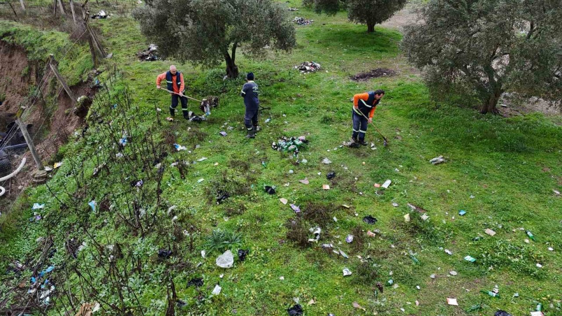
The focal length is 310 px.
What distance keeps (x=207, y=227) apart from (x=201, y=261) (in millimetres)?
852

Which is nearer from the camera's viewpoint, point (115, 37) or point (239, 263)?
point (239, 263)

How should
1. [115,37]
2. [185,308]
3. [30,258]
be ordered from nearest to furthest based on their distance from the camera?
[185,308]
[30,258]
[115,37]

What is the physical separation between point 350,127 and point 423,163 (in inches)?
101

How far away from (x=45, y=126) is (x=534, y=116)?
19.4m

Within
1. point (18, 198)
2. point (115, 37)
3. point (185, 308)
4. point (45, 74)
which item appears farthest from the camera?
point (115, 37)

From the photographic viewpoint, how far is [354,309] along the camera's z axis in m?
4.78

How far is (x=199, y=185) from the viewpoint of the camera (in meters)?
7.46

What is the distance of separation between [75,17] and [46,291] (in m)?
18.0

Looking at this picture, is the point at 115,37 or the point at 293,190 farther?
the point at 115,37

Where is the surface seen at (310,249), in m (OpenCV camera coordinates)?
(0.54, 1.69, 5.77)

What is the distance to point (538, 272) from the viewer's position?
17.1 feet

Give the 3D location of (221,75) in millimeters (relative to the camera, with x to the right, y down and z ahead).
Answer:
(-2552, -3551, 13438)

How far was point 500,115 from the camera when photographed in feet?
33.2

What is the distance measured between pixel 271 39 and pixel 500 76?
7.84 meters

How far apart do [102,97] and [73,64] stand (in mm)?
5491

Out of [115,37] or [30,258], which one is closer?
[30,258]

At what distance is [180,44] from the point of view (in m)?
11.1

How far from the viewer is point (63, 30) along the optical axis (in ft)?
63.4

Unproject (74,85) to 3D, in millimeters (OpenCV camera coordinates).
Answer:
(-9450, -3304, 14328)

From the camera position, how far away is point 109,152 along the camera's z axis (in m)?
9.13

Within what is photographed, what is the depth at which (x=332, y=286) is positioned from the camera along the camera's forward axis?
16.8 feet

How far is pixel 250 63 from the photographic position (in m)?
15.0
